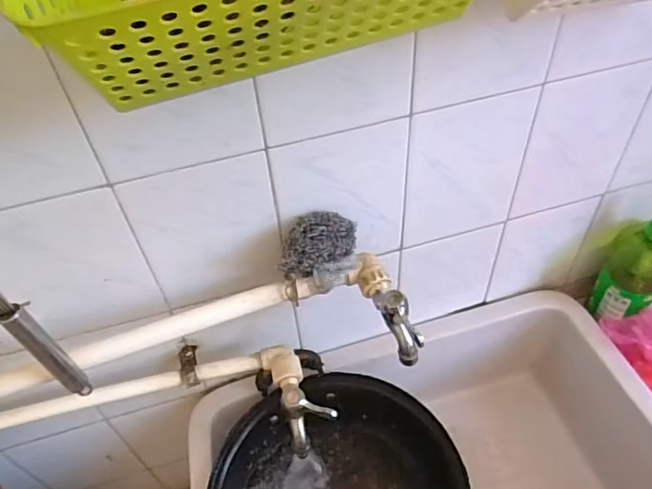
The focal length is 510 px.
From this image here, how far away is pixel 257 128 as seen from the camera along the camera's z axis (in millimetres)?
476

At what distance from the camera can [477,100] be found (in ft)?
1.74

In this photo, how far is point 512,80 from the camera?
52.4cm

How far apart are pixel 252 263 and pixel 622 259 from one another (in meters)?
0.54

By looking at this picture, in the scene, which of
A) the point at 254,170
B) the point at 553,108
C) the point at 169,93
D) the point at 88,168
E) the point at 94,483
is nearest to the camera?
the point at 169,93

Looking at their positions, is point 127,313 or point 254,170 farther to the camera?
point 127,313

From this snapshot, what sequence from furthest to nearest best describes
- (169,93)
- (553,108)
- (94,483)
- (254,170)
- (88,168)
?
(94,483)
(553,108)
(254,170)
(88,168)
(169,93)

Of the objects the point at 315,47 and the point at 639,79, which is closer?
the point at 315,47

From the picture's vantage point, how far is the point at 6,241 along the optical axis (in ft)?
1.62

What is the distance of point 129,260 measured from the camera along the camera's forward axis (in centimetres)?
55.1

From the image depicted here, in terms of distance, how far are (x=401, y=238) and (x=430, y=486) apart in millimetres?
322

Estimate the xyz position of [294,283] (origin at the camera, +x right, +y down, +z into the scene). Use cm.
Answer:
(-3.5, 4.3, 55.9)

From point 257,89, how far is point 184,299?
0.28 metres

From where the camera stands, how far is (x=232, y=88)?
1.462ft

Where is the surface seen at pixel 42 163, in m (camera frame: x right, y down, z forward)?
(-0.247, -0.071, 0.439)

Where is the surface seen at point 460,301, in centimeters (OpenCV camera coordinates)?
(20.5, 8.7, 78.0)

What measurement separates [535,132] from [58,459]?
2.917 feet

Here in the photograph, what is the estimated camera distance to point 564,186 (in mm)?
663

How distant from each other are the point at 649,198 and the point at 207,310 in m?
0.63

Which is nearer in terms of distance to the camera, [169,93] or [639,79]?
[169,93]

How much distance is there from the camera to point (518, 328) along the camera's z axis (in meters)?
0.88

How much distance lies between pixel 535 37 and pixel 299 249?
1.021 ft

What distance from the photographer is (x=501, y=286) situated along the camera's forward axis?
780 millimetres
